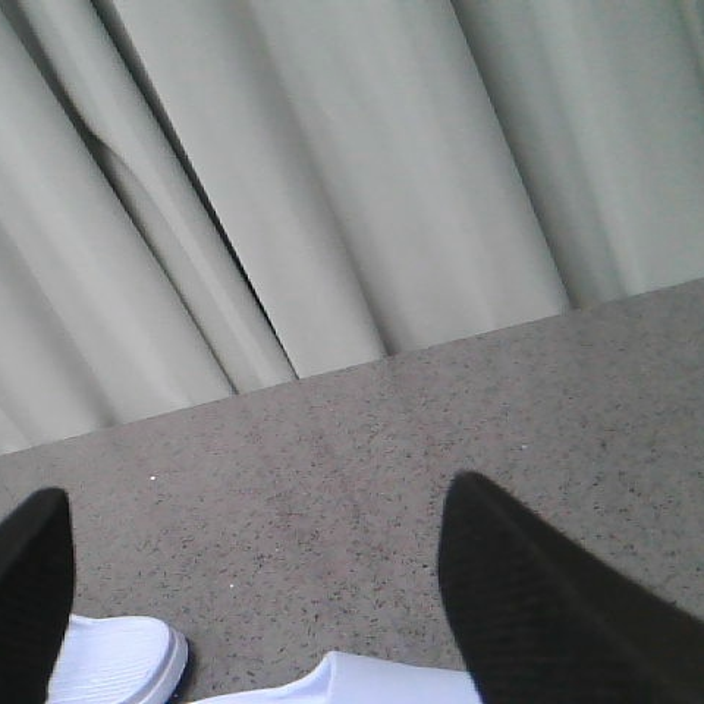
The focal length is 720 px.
Calculate the gripper-frame translation, excluding approach, that aligns the gripper with the slipper @ <345, 678>. Measure in millimeters. A rough figure will do. Format: JSON Positive means right and up. Answer: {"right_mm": 42, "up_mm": -191}
If the hand keeps moving straight where it points, how far until the fingertips are level with the slipper @ <345, 678>? Measure in millimeters. A rough figure will do. Format: JSON Answer: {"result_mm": 155}
